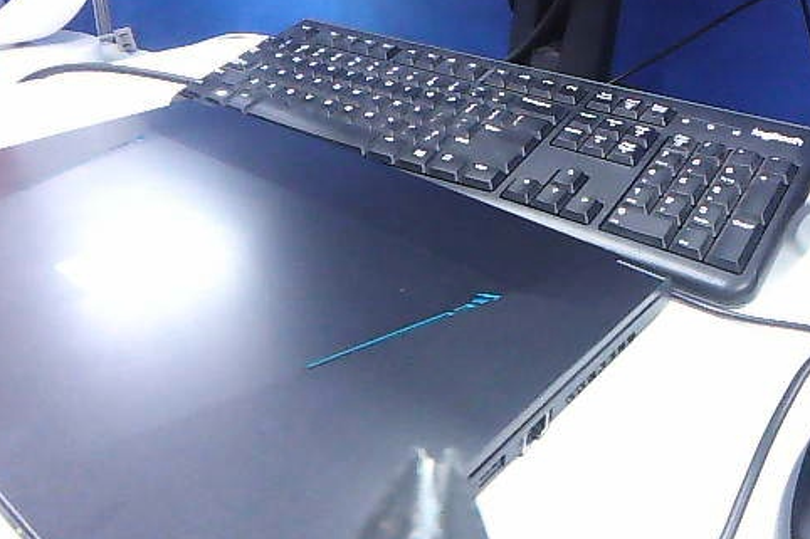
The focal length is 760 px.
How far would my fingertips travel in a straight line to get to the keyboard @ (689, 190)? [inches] 13.5
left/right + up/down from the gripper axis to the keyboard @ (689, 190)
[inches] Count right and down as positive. 4.1, 5.9
